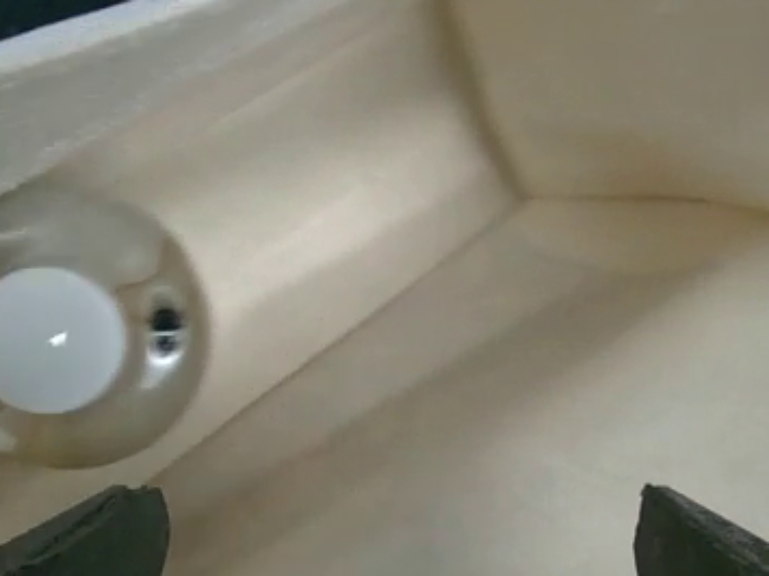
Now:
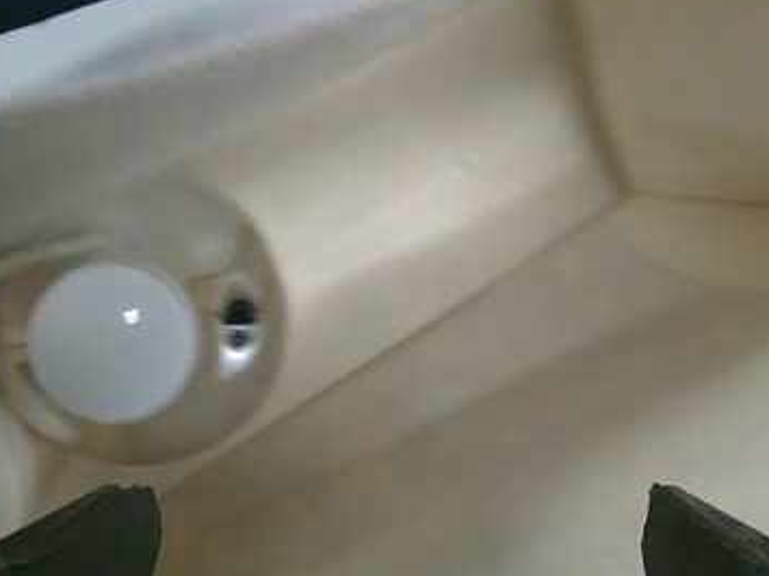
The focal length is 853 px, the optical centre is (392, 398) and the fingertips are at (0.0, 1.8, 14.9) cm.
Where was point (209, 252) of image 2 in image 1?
[134, 263]
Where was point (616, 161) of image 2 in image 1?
[510, 167]
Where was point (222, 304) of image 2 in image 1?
[148, 311]
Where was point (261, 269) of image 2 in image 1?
[184, 281]
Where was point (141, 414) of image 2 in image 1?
[82, 405]
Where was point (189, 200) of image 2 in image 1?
[114, 216]
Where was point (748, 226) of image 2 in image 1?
[633, 218]
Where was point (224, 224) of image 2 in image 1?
[147, 237]
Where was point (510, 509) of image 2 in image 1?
[432, 479]
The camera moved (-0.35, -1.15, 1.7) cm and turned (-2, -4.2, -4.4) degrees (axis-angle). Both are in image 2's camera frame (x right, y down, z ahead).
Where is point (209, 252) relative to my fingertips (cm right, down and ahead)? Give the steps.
Same point in image 1: (134, 263)
Lens distortion: small
With the camera's turn undone = (134, 263) rotated by (2, 4.2, 4.4) degrees = (211, 218)
Disparity in y = 218 − 252 = -34 px
Pixels from centre = 218 − 398 = -180 px
Depth = (focal length × move down − pixels from centre × move ahead) ÷ disparity = (853 × (-1.15) − (-180) × 1.7) ÷ (-34) = (-980.95 − (-306)) ÷ (-34) = -674.95 ÷ (-34) = 19.9 cm
Right of the camera = (x − centre x) × depth ÷ focal length = (209 − 392) × 19.9 ÷ 853 = -4.3 cm
Down from the camera = (y − centre y) × depth ÷ focal length = (252 − 398) × 19.9 ÷ 853 = -3.4 cm
Offset = (right, down, depth) − fingertips = (-4.3, -3.4, 19.9) − (0.0, 1.8, 14.9) = (-4.3, -5.2, 5.0) cm
If I closed now, would that point be between the fingertips? no
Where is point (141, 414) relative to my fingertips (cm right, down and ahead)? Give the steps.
Same point in image 1: (82, 405)
Lens distortion: small
With the camera's turn undone = (82, 405) rotated by (2, 4.2, 4.4) degrees = (152, 355)
Disparity in y = 355 − 414 = -59 px
Pixels from centre = 355 − 398 = -43 px
Depth = (focal length × move down − pixels from centre × move ahead) ÷ disparity = (853 × (-1.15) − (-43) × 1.7) ÷ (-59) = (-980.95 − (-73.1)) ÷ (-59) = -907.85 ÷ (-59) = 15.4 cm
Right of the camera = (x − centre x) × depth ÷ focal length = (141 − 392) × 15.4 ÷ 853 = -4.5 cm
Down from the camera = (y − centre y) × depth ÷ focal length = (414 − 398) × 15.4 ÷ 853 = 0.3 cm
Offset = (right, down, depth) − fingertips = (-4.5, 0.3, 15.4) − (0.0, 1.8, 14.9) = (-4.5, -1.5, 0.5) cm
If I closed now, would that point be between the fingertips? maybe
